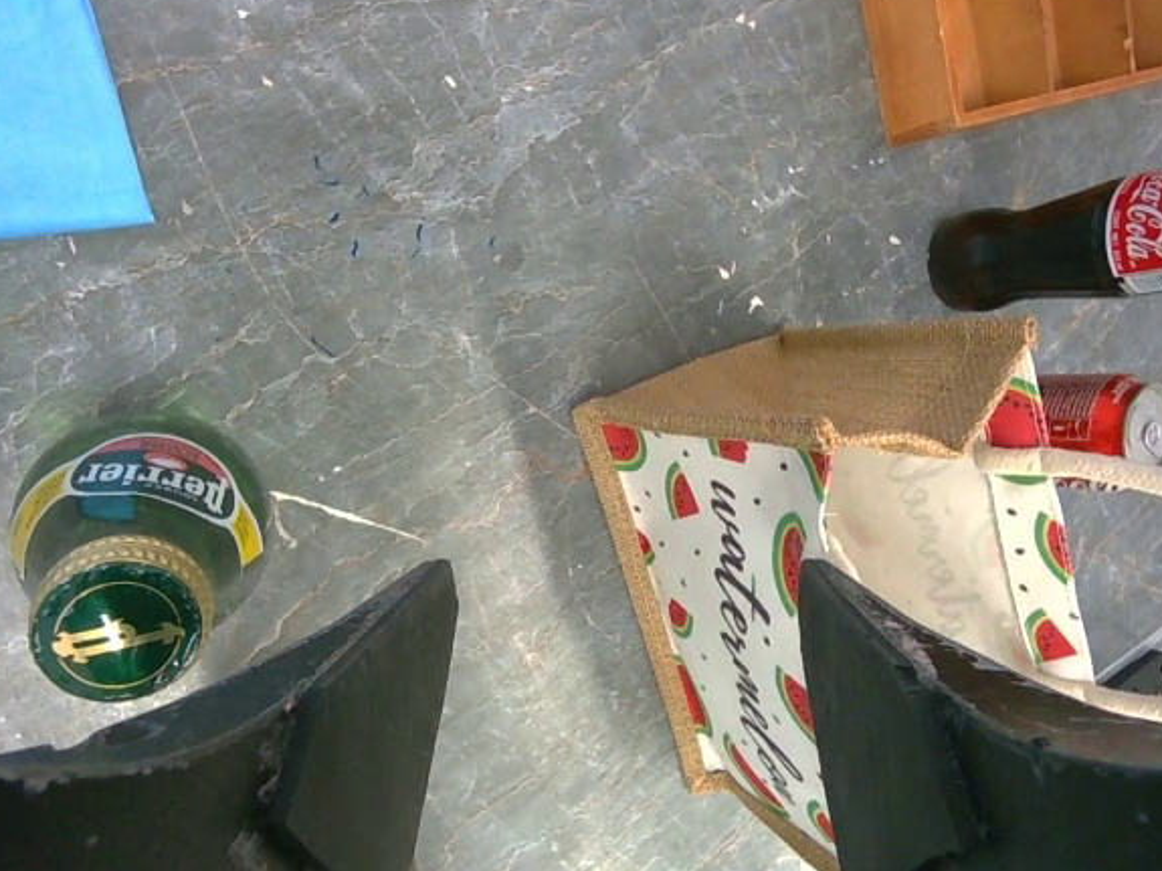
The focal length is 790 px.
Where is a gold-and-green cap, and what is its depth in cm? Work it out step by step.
Location: (122, 617)
Edge pixels: (122, 536), (122, 700)
Size in pixels = 700 - 536 = 164 px
True size: about 2.8 cm
Distance from the camera = focal length * true size / size in pixels = 790 * 2.8 / 164 = 13.5 cm
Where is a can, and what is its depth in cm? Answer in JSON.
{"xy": [1114, 415], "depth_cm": 40.4}
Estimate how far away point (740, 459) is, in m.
0.284
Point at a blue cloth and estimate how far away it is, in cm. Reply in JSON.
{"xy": [53, 152], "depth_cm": 26.1}
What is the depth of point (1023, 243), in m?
0.430
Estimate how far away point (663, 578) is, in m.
0.374
